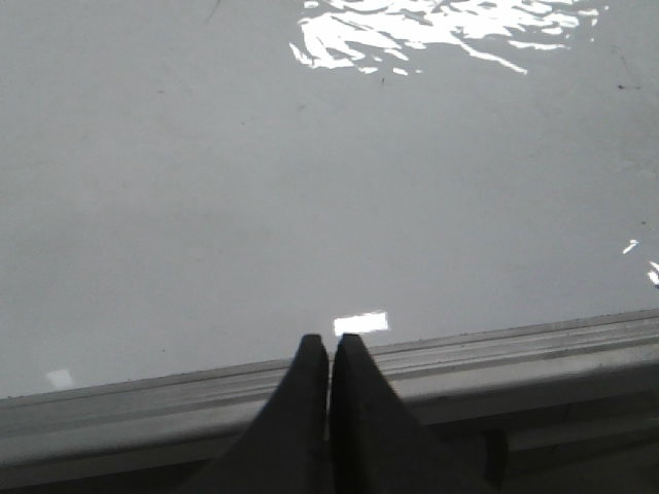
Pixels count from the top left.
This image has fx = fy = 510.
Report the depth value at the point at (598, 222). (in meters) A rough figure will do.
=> approx. 0.19 meters
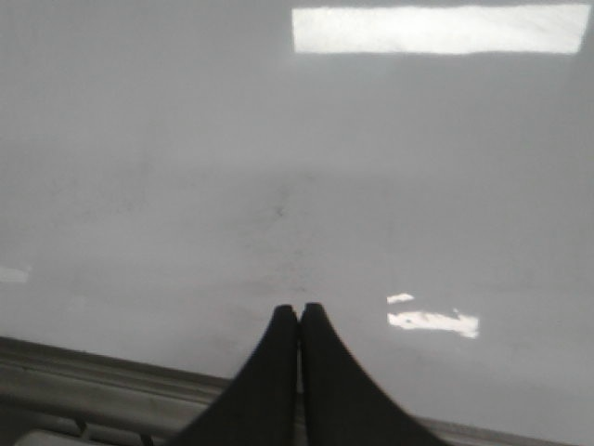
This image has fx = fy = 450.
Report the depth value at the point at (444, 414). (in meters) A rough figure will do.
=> approx. 0.14 meters
